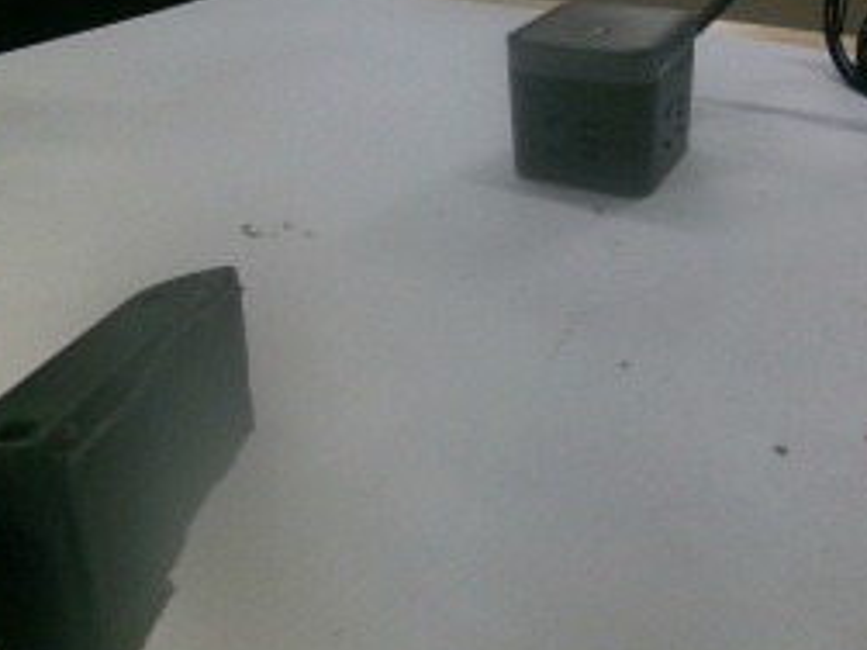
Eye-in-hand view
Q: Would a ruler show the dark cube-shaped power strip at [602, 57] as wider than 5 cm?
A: yes
